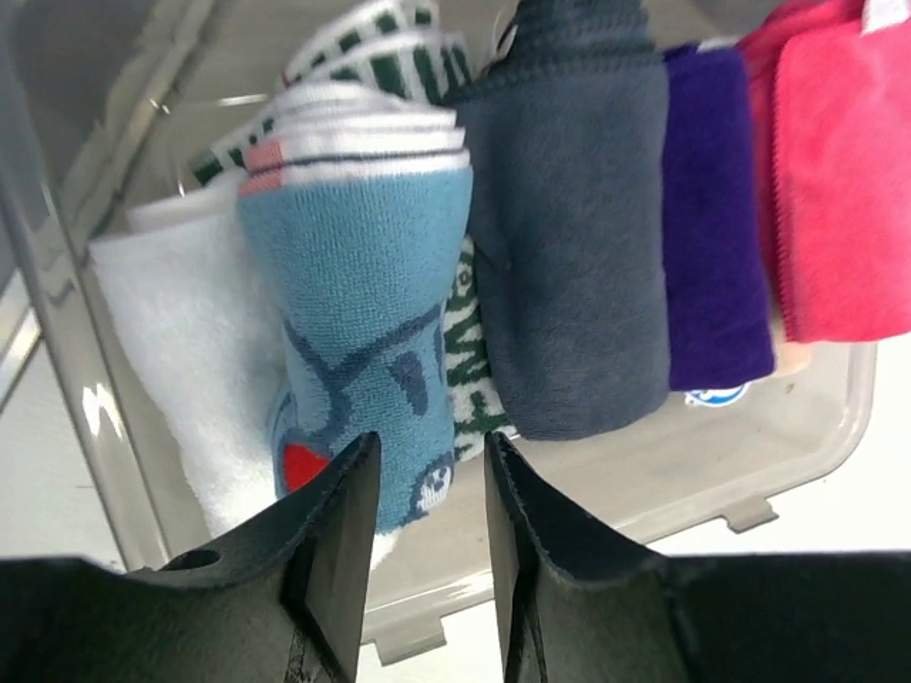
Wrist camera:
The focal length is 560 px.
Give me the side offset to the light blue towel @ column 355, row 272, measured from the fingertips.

24 millimetres left

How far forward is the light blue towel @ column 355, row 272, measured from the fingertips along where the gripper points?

44 millimetres

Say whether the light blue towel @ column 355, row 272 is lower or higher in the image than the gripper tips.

higher

